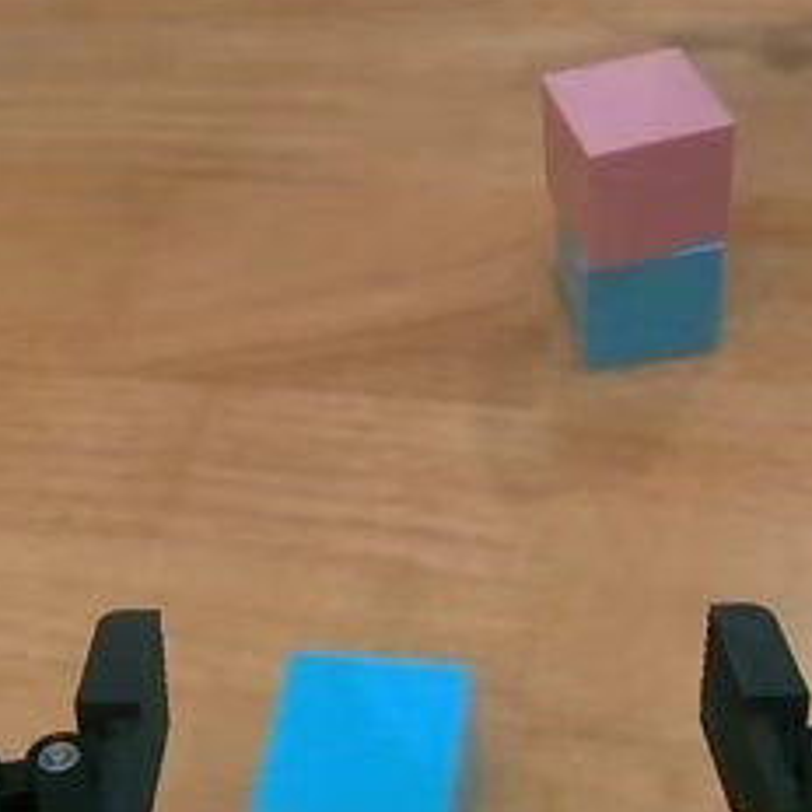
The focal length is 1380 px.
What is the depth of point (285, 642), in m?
0.261
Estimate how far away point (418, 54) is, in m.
0.409
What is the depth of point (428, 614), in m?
0.261
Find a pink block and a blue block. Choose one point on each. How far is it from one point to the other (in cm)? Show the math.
Pink block: pixel (638, 138), depth ≈ 26.5 cm
Blue block: pixel (369, 757), depth ≈ 20.7 cm
Difference across the image ≈ 11.2 cm
Depth difference = 26.5 − 20.7 = 5.8 cm
Straight-line distance = √(difference across the image² + depth difference²) = √(11.2² + 5.8²) = 12.6 cm
